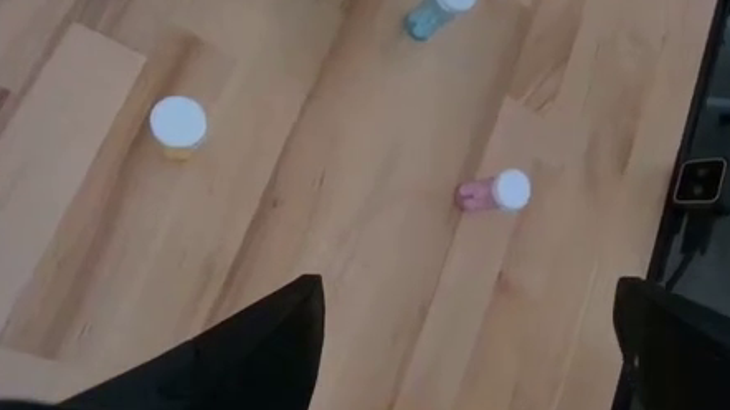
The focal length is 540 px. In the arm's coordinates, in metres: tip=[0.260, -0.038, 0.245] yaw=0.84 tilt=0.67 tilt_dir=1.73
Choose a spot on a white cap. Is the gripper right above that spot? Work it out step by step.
White cap: at (177, 123)
Where the gripper would land: (269, 301)
Error right in the image ~ -0.059 m
Error up in the image ~ 0.088 m
Image right, in the arm's axes = (cos(yaw), sin(yaw)) = (cos(0.84), sin(0.84)) = (0.667, 0.745)
Image up, in the arm's axes = (-sin(yaw), cos(yaw)) = (-0.745, 0.667)
Move = error right * image right + error up * image up = -0.059 * (0.667, 0.745) + 0.088 * (-0.745, 0.667) = (-0.105, 0.015) m
Goal = tip + move = (0.260, -0.038) + (-0.105, 0.015) = (0.155, -0.023) m
Distance to move = sqrt((-0.105)**2 + 0.015**2) = 0.106 m
Lined up (within 0.02 m)? 0.106 >= 0.02, so no
